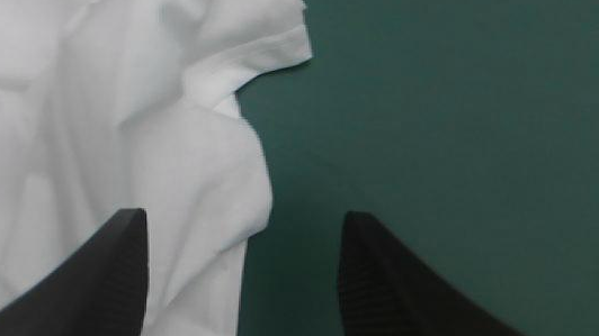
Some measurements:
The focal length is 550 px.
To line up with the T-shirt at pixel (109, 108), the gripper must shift left.
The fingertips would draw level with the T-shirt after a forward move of 0.103 m.
